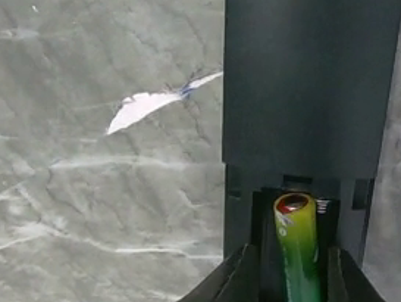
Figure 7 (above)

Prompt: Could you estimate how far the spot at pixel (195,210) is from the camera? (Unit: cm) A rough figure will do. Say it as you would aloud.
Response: sixteen centimetres

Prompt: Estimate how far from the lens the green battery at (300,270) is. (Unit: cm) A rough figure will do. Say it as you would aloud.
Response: fourteen centimetres

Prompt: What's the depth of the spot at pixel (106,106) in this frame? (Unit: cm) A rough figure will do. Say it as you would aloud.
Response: sixteen centimetres

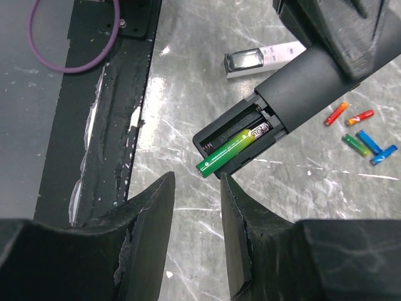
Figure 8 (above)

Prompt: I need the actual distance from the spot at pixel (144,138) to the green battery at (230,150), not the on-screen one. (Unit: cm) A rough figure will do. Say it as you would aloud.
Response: twenty-two centimetres

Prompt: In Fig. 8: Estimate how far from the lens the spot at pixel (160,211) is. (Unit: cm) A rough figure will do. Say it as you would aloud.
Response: eleven centimetres

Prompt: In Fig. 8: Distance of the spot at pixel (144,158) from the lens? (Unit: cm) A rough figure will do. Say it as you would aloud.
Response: thirty-five centimetres

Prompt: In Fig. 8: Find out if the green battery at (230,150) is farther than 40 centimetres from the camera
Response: no

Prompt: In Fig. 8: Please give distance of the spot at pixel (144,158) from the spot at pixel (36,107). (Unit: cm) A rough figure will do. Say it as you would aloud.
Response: seventeen centimetres

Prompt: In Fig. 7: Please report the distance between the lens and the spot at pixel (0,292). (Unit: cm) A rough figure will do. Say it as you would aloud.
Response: twenty centimetres

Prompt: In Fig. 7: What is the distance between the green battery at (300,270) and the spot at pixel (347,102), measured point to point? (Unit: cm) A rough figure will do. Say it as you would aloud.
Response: four centimetres

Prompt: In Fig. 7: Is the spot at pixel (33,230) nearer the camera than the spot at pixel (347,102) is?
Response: no

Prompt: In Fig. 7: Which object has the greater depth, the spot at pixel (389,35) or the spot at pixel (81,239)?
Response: the spot at pixel (81,239)

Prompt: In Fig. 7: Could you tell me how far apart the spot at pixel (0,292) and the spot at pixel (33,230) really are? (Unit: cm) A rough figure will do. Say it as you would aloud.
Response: three centimetres

